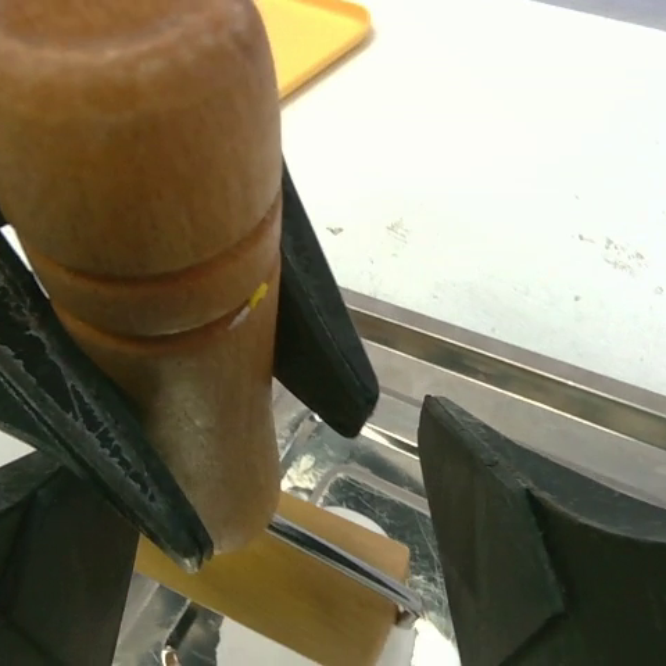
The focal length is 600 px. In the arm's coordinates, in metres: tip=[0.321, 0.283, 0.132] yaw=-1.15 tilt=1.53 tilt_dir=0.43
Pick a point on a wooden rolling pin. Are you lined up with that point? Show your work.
Wooden rolling pin: at (118, 97)
Going straight down, the gripper lands at: (355, 565)
Offset right in the image ≈ 0.009 m, after correcting for the viewing angle (in raw pixels, the point is left of the landing spot)
Offset up in the image ≈ -0.031 m, after correcting for the viewing angle (in raw pixels, the point is above the landing spot)
Image right, in the arm's axes = (cos(yaw), sin(yaw)) = (cos(-1.15), sin(-1.15)) = (0.408, -0.913)
Image up, in the arm's axes = (-sin(yaw), cos(yaw)) = (0.913, 0.408)
Move = offset right × image right + offset up × image up = 0.009 × (0.408, -0.913) + (-0.031) × (0.913, 0.408) = (-0.025, -0.021) m
Target = tip + move = (0.321, 0.283) + (-0.025, -0.021) = (0.296, 0.262) m
Distance to move = √((-0.025)² + (-0.021)²) = 0.033 m
Lined up (within 0.02 m)? 0.033 ≥ 0.02, so no
